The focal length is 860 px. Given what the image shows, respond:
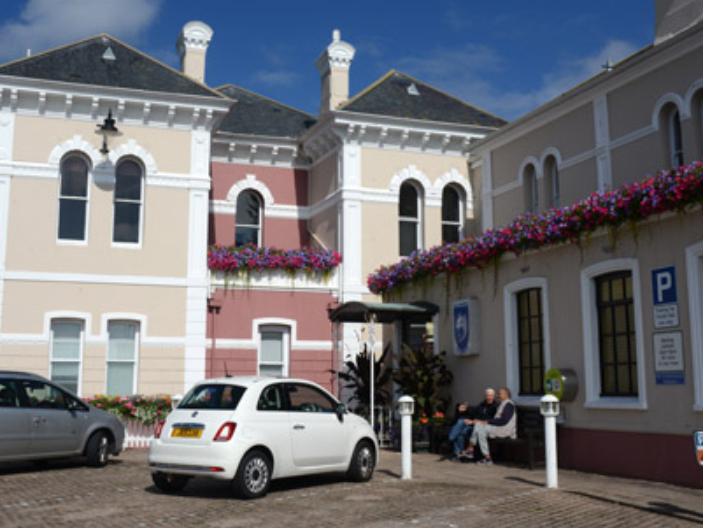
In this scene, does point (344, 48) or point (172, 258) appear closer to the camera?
point (172, 258)

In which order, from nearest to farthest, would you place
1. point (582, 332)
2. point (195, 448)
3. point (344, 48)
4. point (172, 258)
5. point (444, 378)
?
1. point (195, 448)
2. point (582, 332)
3. point (444, 378)
4. point (172, 258)
5. point (344, 48)

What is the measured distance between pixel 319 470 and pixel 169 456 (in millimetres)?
2149

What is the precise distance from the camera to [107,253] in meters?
20.7

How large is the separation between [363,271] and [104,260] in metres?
6.53

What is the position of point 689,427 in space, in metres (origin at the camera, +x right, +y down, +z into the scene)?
(4.61, 2.22, 11.90)

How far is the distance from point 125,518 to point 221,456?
1363 millimetres

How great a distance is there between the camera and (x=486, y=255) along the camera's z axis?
53.8ft

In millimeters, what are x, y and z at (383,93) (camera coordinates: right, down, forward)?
(877, -4743, 23951)

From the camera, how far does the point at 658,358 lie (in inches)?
491

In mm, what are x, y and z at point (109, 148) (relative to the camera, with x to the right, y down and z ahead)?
(-5882, -2814, 20906)

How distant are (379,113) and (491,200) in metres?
4.03

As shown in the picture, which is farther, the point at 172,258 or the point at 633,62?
the point at 172,258

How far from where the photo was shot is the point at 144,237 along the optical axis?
20944mm

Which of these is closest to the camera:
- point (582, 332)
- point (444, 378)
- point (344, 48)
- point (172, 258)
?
point (582, 332)

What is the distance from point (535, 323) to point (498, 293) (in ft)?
3.62

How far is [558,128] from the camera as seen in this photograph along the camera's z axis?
60.9ft

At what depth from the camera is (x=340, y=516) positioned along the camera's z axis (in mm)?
9714

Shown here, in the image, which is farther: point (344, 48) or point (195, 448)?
point (344, 48)

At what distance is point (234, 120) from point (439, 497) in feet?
54.5

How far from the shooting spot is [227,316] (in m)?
21.7

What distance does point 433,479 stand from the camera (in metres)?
12.9

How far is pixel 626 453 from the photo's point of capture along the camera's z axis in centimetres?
1301
